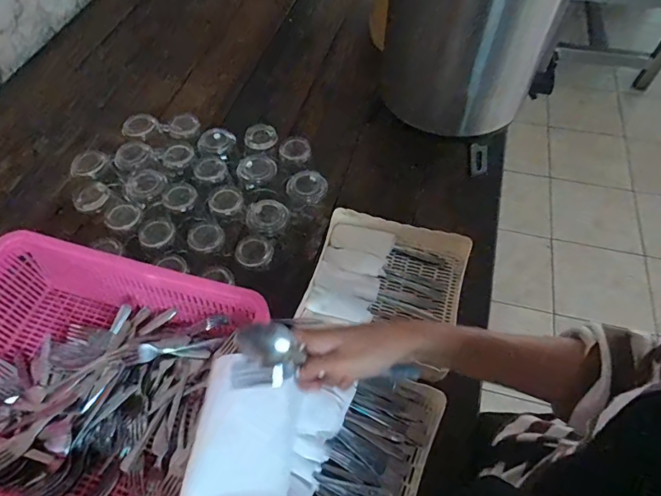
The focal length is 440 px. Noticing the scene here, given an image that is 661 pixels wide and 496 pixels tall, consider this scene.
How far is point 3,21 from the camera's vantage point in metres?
0.939

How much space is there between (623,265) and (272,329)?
1.478 m

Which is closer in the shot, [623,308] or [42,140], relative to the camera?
[42,140]

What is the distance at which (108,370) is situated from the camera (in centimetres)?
53.8

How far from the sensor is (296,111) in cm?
93.5

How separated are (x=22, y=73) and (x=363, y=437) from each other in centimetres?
114.7

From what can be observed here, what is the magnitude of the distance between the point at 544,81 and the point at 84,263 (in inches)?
29.62

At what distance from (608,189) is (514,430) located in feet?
4.664

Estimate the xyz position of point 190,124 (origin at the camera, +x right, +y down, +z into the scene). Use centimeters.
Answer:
(-24.0, -21.0, 74.3)

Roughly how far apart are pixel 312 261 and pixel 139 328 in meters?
0.284

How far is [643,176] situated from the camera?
1632 millimetres

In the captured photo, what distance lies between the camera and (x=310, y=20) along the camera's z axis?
1.128 meters

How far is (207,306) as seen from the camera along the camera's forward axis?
56.8cm

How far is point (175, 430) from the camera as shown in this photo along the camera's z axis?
1.745 feet

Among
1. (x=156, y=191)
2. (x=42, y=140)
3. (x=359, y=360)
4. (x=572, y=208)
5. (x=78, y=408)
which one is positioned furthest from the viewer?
(x=572, y=208)

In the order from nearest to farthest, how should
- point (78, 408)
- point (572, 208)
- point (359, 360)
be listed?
point (359, 360) < point (78, 408) < point (572, 208)

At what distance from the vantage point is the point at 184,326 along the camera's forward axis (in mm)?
601

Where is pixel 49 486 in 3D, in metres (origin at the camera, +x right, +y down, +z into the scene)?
(-0.319, 0.270, 0.481)

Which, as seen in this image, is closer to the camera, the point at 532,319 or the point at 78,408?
the point at 78,408

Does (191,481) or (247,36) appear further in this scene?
(247,36)

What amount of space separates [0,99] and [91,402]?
2.771 ft

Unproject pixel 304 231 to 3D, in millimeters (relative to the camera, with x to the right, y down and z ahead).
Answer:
(-45, -27, 733)

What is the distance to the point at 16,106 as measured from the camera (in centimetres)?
95.9
